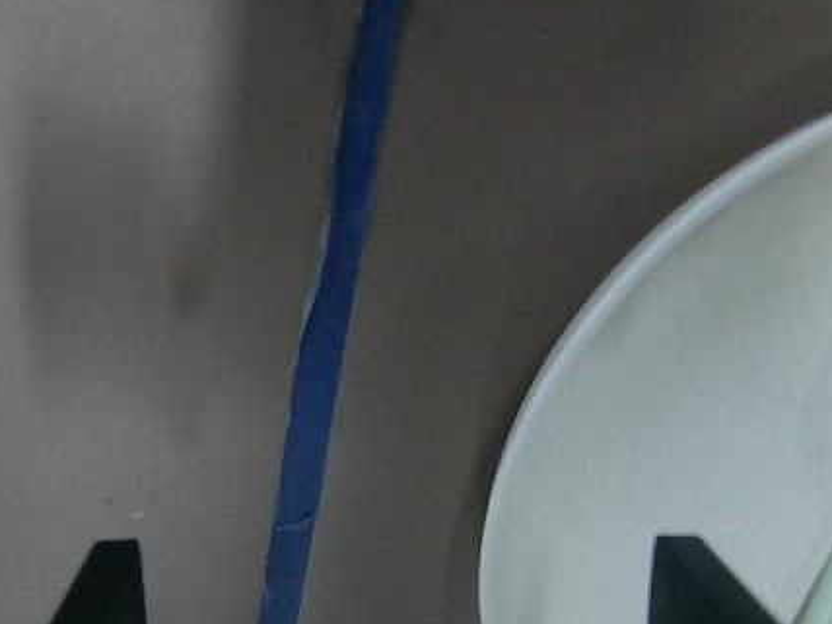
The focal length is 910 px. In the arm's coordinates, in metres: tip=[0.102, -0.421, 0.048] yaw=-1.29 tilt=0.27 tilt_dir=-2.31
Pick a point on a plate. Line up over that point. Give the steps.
Plate: pixel (706, 399)
Spot straight below the gripper: (350, 417)
Gap right in the image ~ 0.086 m
Gap up in the image ~ -0.004 m
Image right, in the arm's axes = (cos(yaw), sin(yaw)) = (cos(-1.29), sin(-1.29)) = (0.277, -0.961)
Image up, in the arm's axes = (-sin(yaw), cos(yaw)) = (0.961, 0.277)
Move = gap right * image right + gap up * image up = 0.086 * (0.277, -0.961) + (-0.004) * (0.961, 0.277) = (0.020, -0.084) m
New position = tip + move = (0.102, -0.421) + (0.020, -0.084) = (0.122, -0.505) m
Length of the move = sqrt(0.020**2 + (-0.084)**2) = 0.086 m
Lined up already (within 0.02 m)? 0.086 >= 0.02, so no
